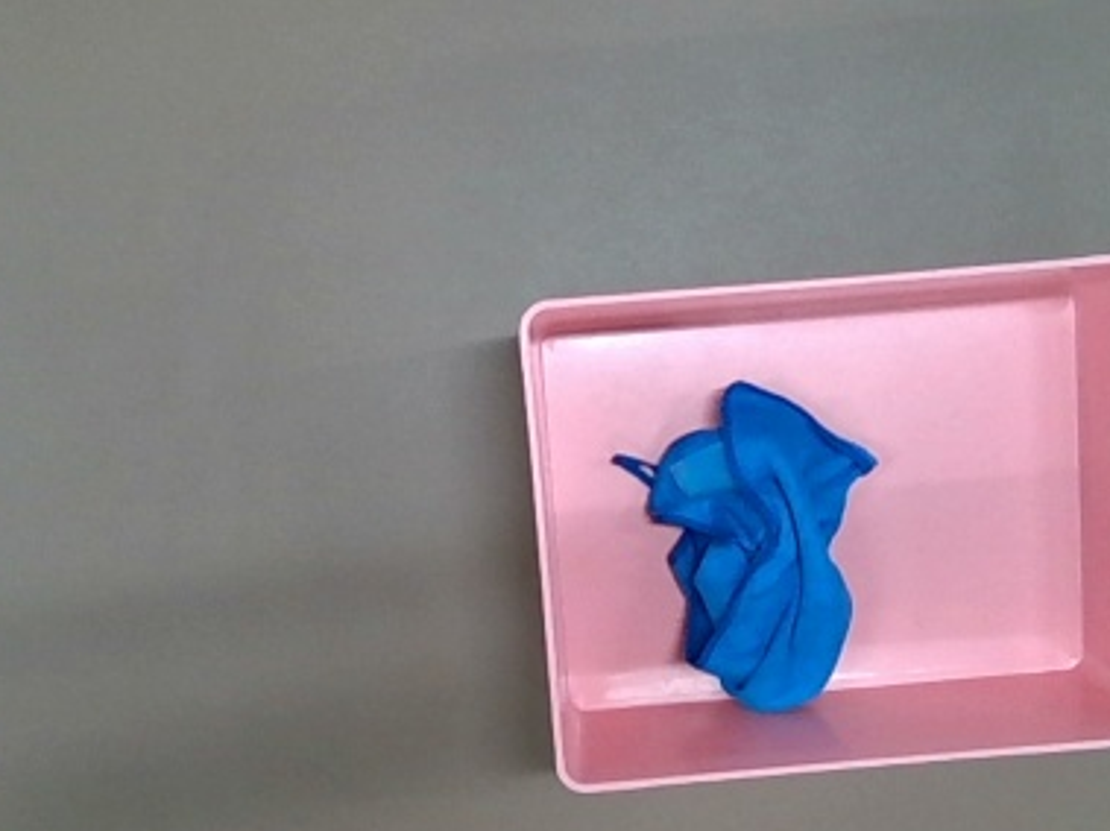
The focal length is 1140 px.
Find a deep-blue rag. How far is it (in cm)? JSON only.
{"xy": [751, 490], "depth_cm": 61.7}
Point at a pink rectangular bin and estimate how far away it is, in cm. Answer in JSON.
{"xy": [1020, 539], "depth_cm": 64.3}
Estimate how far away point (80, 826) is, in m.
0.670
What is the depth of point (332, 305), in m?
0.629
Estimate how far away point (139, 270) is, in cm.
62.8
